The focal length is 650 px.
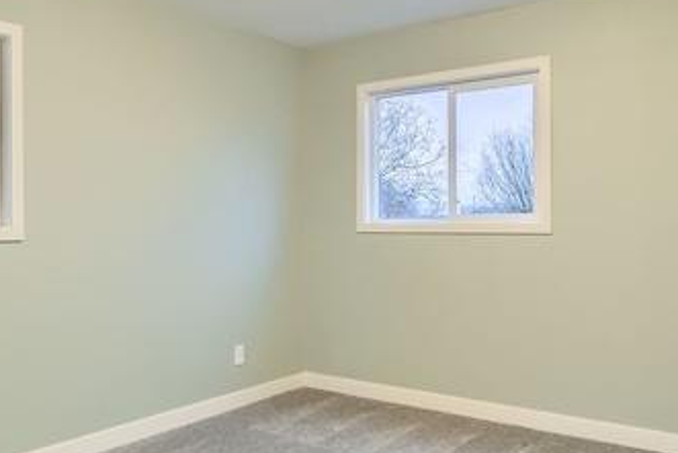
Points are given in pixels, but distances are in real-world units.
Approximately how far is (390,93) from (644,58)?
1.54m

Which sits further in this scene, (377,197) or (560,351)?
(377,197)

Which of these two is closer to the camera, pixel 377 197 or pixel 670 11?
pixel 670 11

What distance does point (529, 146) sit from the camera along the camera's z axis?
12.1 ft

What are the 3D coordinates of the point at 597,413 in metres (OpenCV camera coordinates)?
(1.36, 0.99, 3.38)

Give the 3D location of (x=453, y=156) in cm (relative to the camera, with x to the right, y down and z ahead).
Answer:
(70, -42, 397)

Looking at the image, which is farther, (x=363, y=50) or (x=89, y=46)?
(x=363, y=50)

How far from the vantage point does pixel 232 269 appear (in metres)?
4.01

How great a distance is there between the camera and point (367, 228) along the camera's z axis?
13.9 feet

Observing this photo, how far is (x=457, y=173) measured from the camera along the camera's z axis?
13.0 feet

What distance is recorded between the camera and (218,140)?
393cm

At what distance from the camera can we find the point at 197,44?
381 centimetres

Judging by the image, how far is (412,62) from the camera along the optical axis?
4.05m

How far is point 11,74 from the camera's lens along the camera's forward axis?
2922 mm

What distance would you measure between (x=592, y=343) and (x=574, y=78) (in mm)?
1405

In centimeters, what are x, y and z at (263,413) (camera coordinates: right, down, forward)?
(-46, 113, 388)

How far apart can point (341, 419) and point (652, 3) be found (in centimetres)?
277

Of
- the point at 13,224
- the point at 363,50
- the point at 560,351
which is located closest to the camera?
the point at 13,224

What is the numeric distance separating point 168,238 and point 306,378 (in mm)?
1517

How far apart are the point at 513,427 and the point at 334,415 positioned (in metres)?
1.03

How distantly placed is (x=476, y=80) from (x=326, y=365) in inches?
83.4

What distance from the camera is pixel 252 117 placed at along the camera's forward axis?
4171 mm

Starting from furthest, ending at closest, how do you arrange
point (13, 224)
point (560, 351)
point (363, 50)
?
point (363, 50) > point (560, 351) > point (13, 224)
